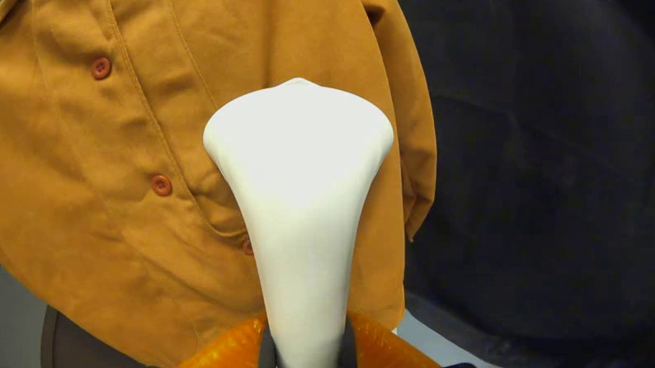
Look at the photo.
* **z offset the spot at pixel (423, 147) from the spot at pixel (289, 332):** 14.2 centimetres
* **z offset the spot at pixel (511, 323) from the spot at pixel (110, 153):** 47.6 centimetres
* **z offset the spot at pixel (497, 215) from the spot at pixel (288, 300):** 46.2 centimetres
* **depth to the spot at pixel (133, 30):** 9.9 centimetres
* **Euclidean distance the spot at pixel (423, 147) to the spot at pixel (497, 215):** 47.7 centimetres
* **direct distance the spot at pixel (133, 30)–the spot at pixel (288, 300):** 18.6 centimetres
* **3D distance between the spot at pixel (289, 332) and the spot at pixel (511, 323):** 90.2 centimetres
